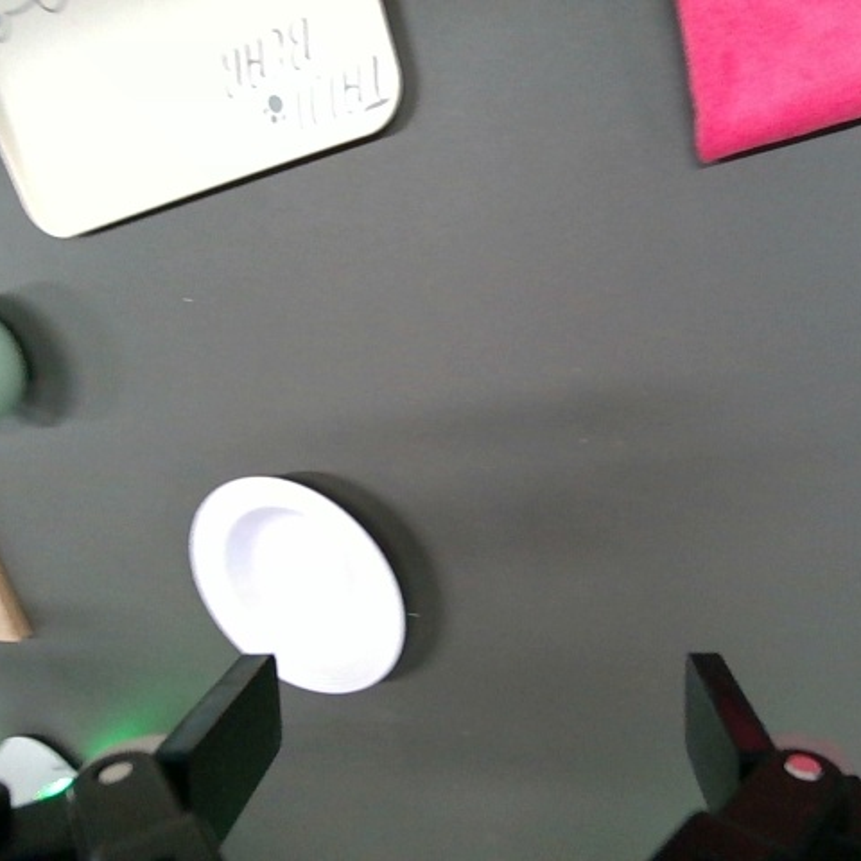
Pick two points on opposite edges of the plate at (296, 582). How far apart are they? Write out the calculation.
True span ≈ 21.9 cm
Edge pixels: (208, 495), (386, 673)
Span in the image = sqrt((386 - 208)^2 + (673 - 495)^2) = 252 px
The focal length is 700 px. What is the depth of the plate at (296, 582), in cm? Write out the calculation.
Depth = focal length * true span / span in the image = 700 * 21.9 / 252 = 60.8 cm
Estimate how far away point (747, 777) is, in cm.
11.1
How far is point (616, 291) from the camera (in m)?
0.462
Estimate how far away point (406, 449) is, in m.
0.561
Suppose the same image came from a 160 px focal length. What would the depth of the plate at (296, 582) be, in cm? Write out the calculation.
Depth = focal length * true span / span in the image = 160 * 21.9 / 252 = 13.9 cm
